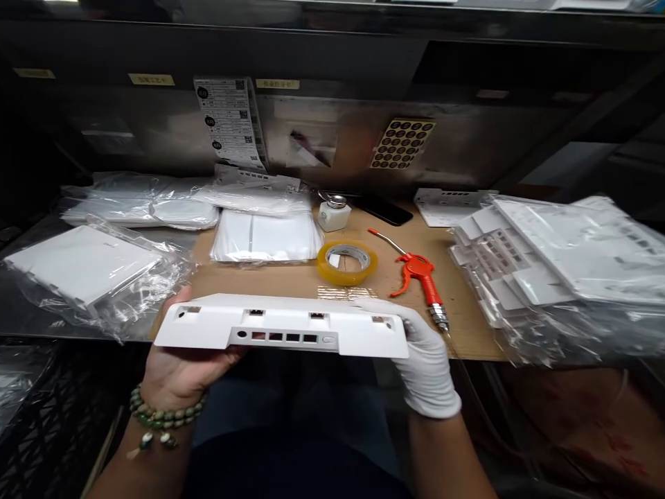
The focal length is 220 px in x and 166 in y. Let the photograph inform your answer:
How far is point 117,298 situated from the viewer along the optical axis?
11.94 inches

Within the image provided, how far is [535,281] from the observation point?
1.099 ft

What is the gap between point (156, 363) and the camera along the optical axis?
0.559 feet

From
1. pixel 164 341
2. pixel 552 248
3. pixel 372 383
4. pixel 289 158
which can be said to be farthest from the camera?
pixel 289 158

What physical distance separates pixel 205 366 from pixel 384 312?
189mm

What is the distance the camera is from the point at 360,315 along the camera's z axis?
0.761 feet

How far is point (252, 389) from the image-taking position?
1.469ft

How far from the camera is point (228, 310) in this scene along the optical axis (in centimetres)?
19.8

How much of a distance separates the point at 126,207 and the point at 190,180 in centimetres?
17.1

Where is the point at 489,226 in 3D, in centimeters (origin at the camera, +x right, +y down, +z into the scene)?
(26.7, -5.2, 42.1)

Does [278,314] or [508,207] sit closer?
[278,314]

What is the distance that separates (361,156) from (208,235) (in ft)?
1.49

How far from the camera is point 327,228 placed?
51.1 centimetres

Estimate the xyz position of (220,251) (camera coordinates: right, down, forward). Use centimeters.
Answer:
(-22.3, 0.5, 40.2)

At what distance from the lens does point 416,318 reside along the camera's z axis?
240 millimetres

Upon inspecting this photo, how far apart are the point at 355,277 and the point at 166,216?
0.43 metres

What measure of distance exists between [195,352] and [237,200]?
0.42 meters

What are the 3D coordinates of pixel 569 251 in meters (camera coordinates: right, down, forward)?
(0.313, 0.003, 0.342)

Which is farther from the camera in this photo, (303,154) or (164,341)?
(303,154)

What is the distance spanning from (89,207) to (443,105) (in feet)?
2.50

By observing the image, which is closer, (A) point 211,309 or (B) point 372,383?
(A) point 211,309

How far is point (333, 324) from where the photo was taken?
215mm

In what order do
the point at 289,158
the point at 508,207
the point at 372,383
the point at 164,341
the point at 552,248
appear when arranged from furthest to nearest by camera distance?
1. the point at 289,158
2. the point at 372,383
3. the point at 508,207
4. the point at 552,248
5. the point at 164,341
